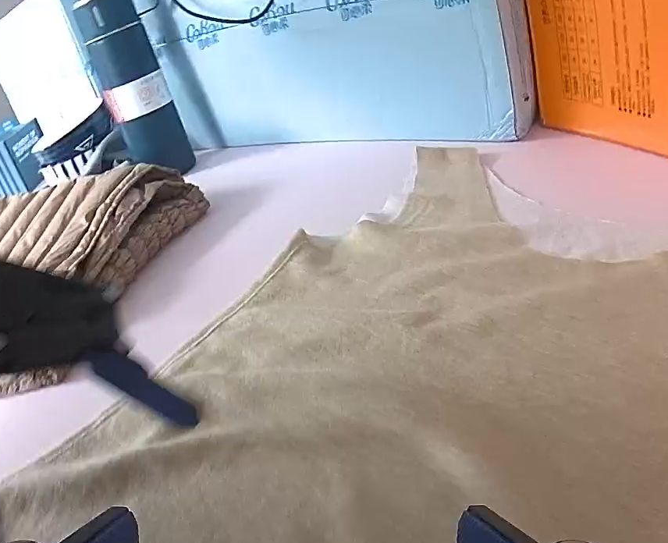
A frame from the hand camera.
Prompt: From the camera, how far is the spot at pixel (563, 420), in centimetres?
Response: 22.3cm.

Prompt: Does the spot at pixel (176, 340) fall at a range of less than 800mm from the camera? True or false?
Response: True.

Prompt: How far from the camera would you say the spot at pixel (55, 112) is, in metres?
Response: 0.873m.

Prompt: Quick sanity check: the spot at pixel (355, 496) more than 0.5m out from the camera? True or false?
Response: False.

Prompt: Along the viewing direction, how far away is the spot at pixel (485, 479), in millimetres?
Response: 210mm.

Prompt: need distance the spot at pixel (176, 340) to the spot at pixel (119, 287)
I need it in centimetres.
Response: 9.5cm.

